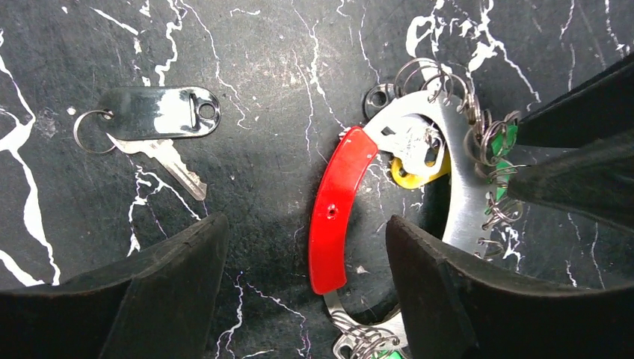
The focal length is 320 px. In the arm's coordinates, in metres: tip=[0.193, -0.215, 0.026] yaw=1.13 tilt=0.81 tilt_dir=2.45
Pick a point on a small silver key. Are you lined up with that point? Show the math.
Small silver key: pixel (159, 149)
Where the gripper would land if lowered straight down: (301, 216)
Offset right in the picture ≈ -0.063 m
Offset up in the picture ≈ 0.032 m
Picture right, in the arm's axes = (cos(yaw), sin(yaw)) = (cos(1.13), sin(1.13)) = (0.427, 0.904)
Picture up, in the arm's axes = (-sin(yaw), cos(yaw)) = (-0.904, 0.427)
Move = offset right * picture right + offset up * picture up = -0.063 * (0.427, 0.904) + 0.032 * (-0.904, 0.427) = (-0.056, -0.043) m
New position = tip + move = (0.193, -0.215) + (-0.056, -0.043) = (0.137, -0.258) m
Length of the move = sqrt((-0.056)^2 + (-0.043)^2) = 0.071 m
Lined up (within 0.02 m)? 0.071 >= 0.02, so no
